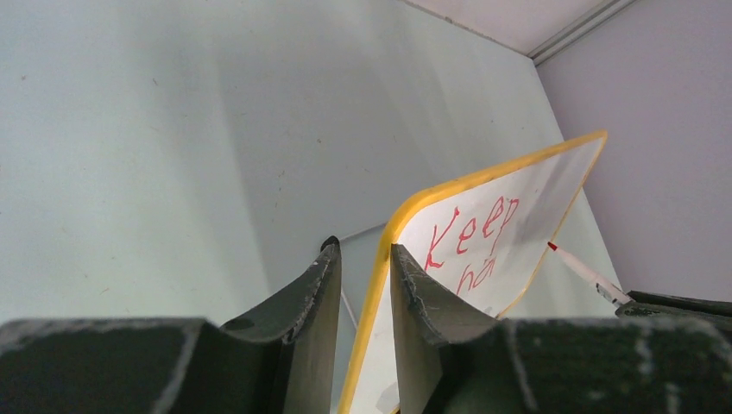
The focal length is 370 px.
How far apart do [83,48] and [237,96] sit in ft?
0.363

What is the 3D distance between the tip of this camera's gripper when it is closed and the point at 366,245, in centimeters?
20.8

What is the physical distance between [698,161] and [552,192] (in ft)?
1.618

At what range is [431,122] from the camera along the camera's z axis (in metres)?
0.484

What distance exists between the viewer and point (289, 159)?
0.338 m

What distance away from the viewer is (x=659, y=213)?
648 mm

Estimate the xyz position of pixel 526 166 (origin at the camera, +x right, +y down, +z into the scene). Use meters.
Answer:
(0.099, -0.026, 0.234)

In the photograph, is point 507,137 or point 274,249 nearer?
point 274,249

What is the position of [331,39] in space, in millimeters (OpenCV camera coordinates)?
(-42, -193, 425)

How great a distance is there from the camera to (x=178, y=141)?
0.930ft

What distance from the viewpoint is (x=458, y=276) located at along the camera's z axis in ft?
0.793

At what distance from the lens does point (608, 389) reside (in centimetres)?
3.0

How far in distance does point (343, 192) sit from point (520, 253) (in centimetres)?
17.0

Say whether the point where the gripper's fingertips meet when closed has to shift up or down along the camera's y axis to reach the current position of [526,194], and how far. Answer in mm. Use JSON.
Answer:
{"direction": "up", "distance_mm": 28}

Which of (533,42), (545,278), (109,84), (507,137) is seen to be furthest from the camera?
(533,42)

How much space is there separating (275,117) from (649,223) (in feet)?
2.231

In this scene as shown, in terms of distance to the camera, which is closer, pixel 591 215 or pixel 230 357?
pixel 230 357

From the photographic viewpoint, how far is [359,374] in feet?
0.649

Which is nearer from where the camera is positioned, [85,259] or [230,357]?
[230,357]

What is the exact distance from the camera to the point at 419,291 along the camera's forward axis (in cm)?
9.4

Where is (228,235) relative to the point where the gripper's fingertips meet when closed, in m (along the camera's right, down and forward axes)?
(-0.105, 0.003, 0.133)

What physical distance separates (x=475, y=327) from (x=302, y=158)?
0.971 ft

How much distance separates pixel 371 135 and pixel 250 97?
0.135 meters

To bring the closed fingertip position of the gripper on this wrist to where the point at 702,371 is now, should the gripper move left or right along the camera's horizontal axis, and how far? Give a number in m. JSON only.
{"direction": "right", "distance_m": 0.030}

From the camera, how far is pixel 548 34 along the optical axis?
0.724 meters

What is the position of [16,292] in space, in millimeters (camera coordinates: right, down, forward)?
(-194, 47, 203)

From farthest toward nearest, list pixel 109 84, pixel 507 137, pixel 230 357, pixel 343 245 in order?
1. pixel 507 137
2. pixel 343 245
3. pixel 109 84
4. pixel 230 357
